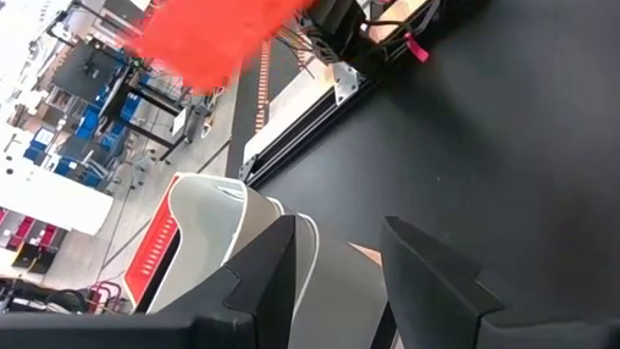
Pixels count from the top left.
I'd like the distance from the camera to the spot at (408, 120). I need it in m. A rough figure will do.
0.54 m.

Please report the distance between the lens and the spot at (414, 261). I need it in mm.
82 mm.

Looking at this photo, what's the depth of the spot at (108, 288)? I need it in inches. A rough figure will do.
144 in.

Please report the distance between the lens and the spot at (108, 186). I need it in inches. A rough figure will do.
200 in.

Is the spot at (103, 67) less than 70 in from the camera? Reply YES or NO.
NO.

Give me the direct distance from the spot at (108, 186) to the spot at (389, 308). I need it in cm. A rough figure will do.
555 cm.

